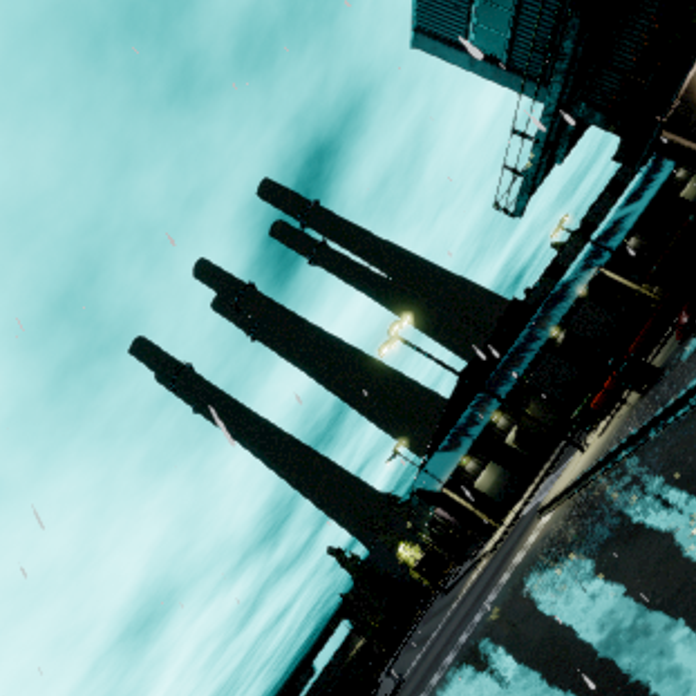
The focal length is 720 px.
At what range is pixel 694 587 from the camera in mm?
9395

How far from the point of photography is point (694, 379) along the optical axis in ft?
59.6

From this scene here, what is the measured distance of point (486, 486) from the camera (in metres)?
66.5

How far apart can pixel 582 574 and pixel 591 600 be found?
8.66 ft

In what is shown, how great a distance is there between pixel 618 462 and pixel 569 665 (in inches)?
473

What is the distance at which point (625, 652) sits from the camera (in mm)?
10087

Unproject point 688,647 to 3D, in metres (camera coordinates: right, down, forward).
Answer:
(3.60, 3.29, 8.26)

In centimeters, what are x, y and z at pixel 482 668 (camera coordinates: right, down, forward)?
(368, 918, 2071)

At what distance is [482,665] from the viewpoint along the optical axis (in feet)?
68.8

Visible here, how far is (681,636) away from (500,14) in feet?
82.3

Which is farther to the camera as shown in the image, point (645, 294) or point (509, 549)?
point (645, 294)

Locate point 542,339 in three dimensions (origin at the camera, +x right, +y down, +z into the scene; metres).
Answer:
(16.19, -0.42, 65.52)

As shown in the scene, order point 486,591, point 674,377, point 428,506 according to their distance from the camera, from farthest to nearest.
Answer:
1. point 428,506
2. point 486,591
3. point 674,377

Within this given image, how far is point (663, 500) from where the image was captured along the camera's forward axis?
14214 mm

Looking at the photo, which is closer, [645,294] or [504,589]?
[504,589]

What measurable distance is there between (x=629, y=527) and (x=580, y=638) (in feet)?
10.9

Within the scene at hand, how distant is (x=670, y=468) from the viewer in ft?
51.1

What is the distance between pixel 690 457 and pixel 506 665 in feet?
22.0

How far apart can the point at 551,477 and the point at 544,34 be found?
27875 millimetres

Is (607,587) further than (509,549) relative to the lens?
No

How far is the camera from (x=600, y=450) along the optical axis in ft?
89.4

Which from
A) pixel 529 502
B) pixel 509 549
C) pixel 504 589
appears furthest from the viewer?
pixel 529 502

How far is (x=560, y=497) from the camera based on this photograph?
104ft
